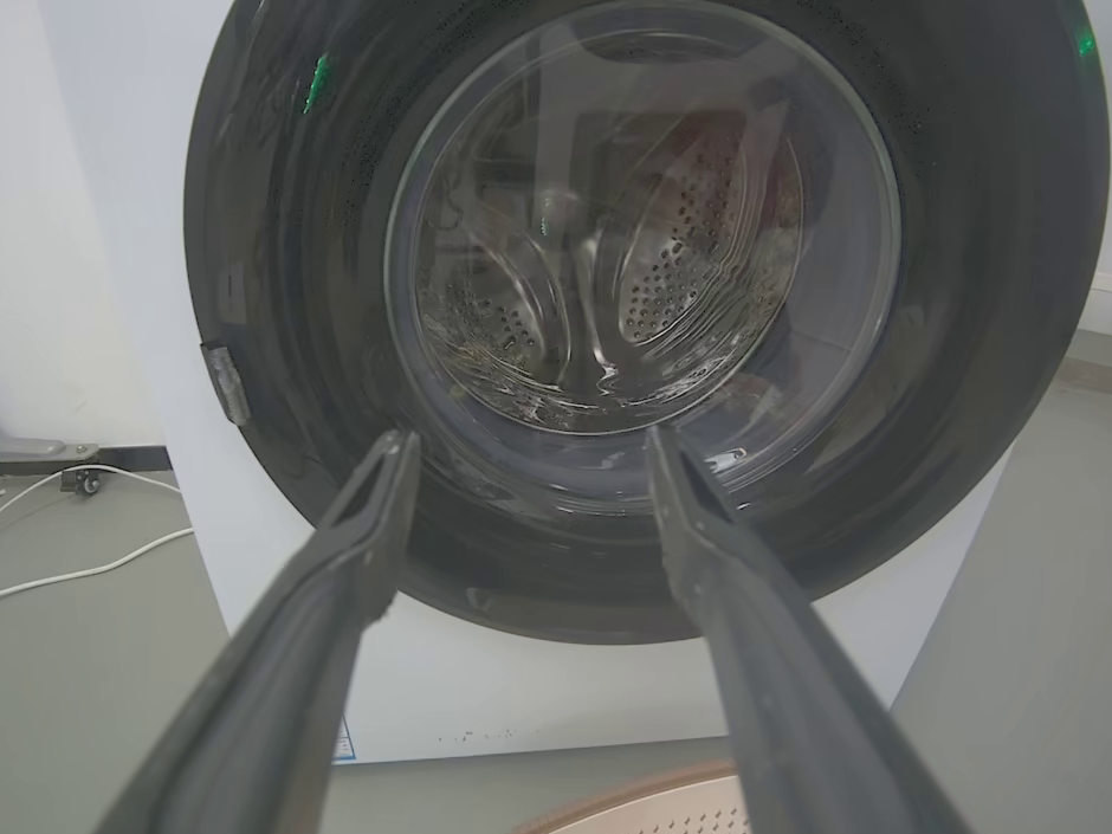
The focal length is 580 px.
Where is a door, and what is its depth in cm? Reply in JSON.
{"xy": [975, 295], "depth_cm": 32.6}
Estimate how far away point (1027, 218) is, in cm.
30.0
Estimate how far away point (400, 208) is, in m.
0.33
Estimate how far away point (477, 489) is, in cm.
40.3
